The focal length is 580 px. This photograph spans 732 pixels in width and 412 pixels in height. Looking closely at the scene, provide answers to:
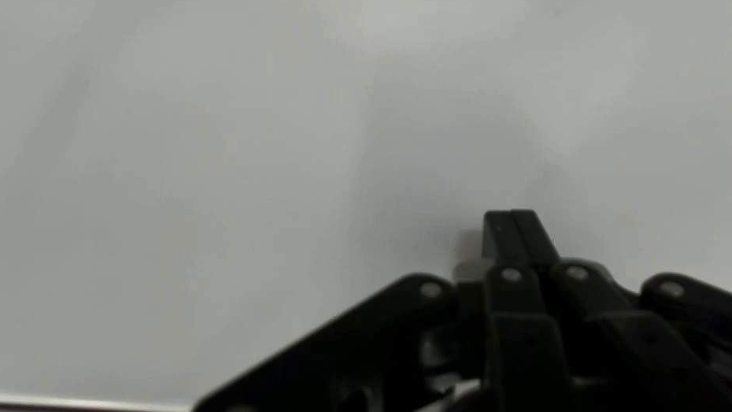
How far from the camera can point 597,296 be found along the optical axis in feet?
0.38

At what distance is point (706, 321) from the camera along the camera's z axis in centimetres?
10.9

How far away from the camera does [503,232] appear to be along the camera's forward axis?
0.498 ft

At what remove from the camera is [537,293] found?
119 mm

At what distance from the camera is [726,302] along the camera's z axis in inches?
4.39

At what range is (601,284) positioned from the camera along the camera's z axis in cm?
12.2

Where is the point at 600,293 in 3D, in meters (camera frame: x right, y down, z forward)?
(0.049, 0.018, 0.118)

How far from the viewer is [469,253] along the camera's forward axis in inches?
8.09

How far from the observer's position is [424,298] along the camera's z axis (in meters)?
0.12

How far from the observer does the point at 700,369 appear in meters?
0.09
